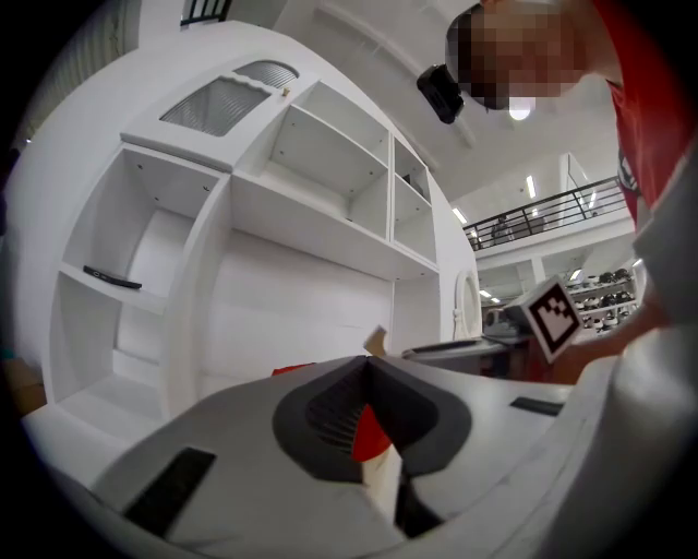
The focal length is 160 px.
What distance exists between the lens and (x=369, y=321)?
2.112ft

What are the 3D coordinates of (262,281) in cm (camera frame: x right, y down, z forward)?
(-27.1, 0.6, 44.8)

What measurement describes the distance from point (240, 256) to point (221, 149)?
0.285m

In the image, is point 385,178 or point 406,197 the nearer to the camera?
point 385,178

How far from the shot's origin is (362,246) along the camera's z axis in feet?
1.432

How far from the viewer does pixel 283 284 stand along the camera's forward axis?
19.07 inches

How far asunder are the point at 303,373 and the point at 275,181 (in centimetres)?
65.0

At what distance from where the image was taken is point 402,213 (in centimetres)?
69.0

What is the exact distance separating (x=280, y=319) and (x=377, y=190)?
0.527m

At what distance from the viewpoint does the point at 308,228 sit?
367mm

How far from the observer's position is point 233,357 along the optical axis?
1.172ft

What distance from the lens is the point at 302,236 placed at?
0.400 meters

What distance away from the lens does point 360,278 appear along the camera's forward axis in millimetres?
661

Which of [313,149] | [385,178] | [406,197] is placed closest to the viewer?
[313,149]

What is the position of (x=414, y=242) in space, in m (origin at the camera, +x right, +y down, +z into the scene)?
(0.266, -0.159, 0.692)

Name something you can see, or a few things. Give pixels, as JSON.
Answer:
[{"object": "bowl", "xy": [371, 433]}]

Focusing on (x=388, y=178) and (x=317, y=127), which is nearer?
(x=317, y=127)

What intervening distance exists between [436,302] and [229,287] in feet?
2.219
